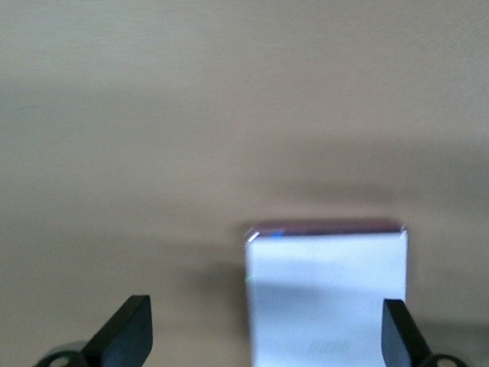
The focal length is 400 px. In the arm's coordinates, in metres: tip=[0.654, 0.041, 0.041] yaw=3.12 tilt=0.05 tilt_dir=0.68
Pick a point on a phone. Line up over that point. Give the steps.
Phone: pixel (320, 277)
Going straight down, the gripper lands at: (276, 278)
Gap right in the picture: about 0.021 m
Gap up in the picture: about 0.000 m
Picture right, in the arm's axes = (cos(yaw), sin(yaw)) = (cos(3.12), sin(3.12)) = (-1.000, 0.022)
Picture up, in the arm's axes = (-sin(yaw), cos(yaw)) = (-0.022, -1.000)
Move = gap right * picture right + gap up * picture up = 0.021 * (-1.000, 0.022) + 0.000 * (-0.022, -1.000) = (-0.021, 0.000) m
Target = tip + move = (0.654, 0.041) + (-0.021, 0.000) = (0.633, 0.041) m
Distance to move = sqrt((-0.021)^2 + 0.000^2) = 0.021 m
Lined up before moving (within 0.02 m)? 0.021 >= 0.02, so no
